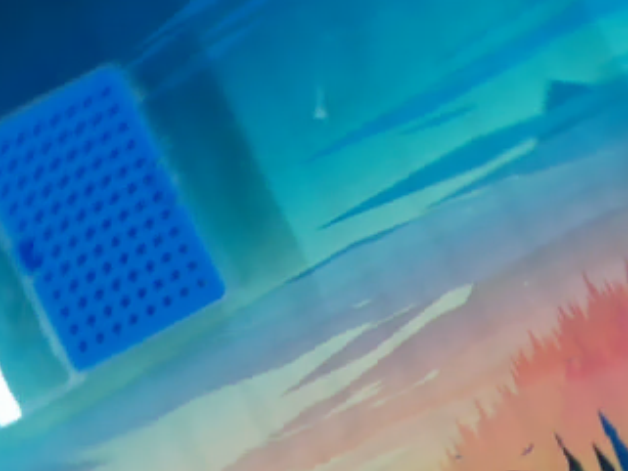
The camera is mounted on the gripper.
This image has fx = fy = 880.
The surface at (490, 114) to the surface at (615, 55), how far? (Unit: mm)
It's about 68mm.
Please verify whether the lens is less than 200mm from the surface at (490, 114). Answer yes or no.
no
Depth of the surface at (47, 362) from the viewer? (Unit: mm)
Roughly 467mm from the viewpoint.
Range to the surface at (437, 391)? (Unit: mm)
I'd say 440mm.
From where this photo was taken, how far away is the surface at (400, 368)? (Unit: mm)
Depth: 443mm.
Could you work out the distance between the surface at (47, 362) and the surface at (341, 255)? (Unit: mm)
It comes to 159mm.
